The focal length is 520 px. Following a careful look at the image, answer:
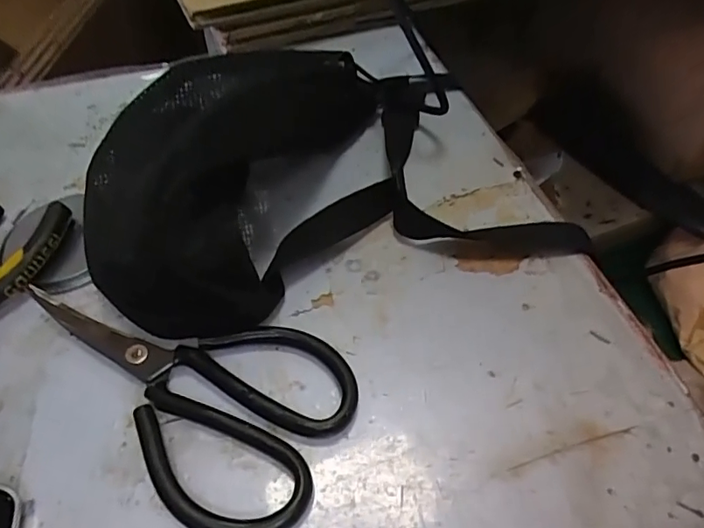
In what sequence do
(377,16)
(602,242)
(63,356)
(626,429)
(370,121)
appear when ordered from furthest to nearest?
(602,242), (377,16), (370,121), (63,356), (626,429)

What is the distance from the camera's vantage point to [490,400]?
267mm

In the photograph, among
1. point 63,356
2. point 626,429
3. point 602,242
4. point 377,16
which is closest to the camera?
point 626,429

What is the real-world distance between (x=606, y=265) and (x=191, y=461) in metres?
1.07

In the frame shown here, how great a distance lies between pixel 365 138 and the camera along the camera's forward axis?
39.6 cm

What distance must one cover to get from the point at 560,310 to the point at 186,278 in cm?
20.7

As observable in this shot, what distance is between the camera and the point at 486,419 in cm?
26.2

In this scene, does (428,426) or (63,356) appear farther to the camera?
(63,356)

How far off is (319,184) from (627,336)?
8.39 inches

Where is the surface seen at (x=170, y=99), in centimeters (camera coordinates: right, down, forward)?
(-12.3, -11.2, 35.1)

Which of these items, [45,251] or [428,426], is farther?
[45,251]

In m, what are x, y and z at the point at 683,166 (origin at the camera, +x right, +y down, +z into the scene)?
(0.705, -0.208, 1.134)

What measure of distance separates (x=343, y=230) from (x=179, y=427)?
14.8 centimetres

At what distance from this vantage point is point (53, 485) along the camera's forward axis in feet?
0.80

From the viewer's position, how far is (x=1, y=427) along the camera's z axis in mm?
261

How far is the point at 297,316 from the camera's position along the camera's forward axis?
0.984 feet

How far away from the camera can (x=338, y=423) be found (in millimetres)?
252

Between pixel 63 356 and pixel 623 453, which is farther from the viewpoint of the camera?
pixel 63 356

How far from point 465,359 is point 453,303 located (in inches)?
1.43

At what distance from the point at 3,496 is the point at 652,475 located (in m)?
0.29

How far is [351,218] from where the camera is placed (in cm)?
33.0

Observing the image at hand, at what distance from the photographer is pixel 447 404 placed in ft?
0.87

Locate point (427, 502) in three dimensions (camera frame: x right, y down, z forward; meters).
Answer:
(0.034, 0.108, 0.238)
